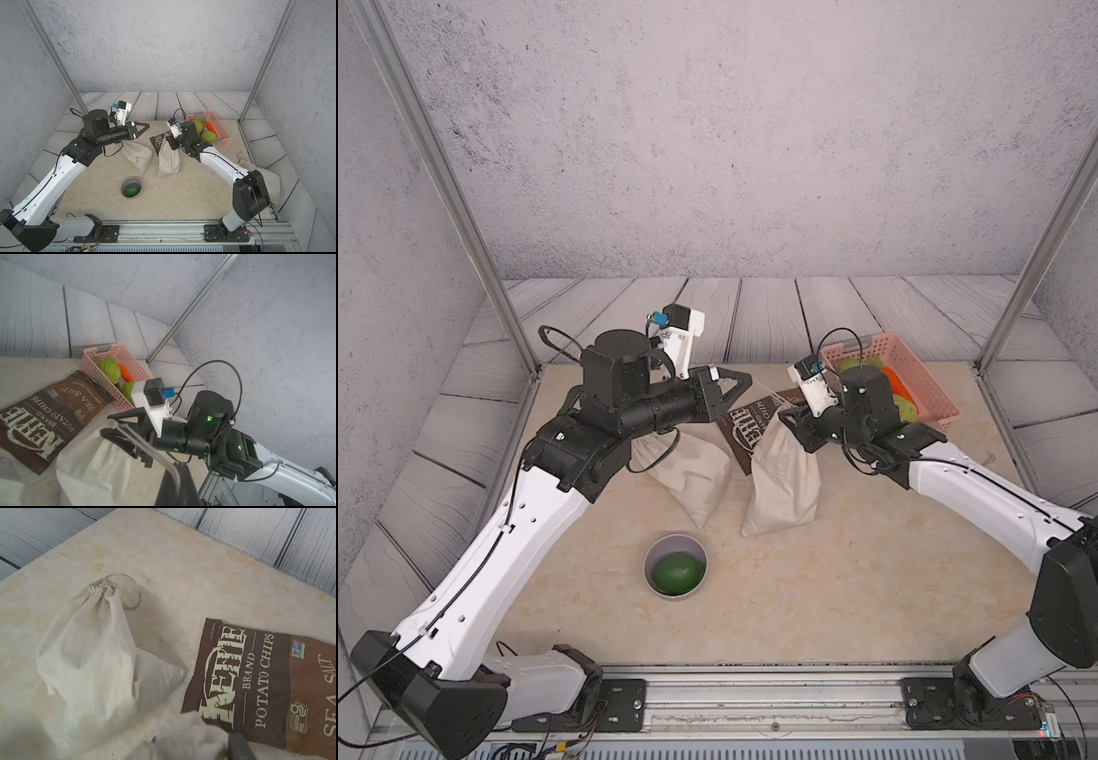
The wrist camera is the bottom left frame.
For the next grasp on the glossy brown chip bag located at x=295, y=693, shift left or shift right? right
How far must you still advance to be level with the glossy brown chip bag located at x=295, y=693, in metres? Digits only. 0.145
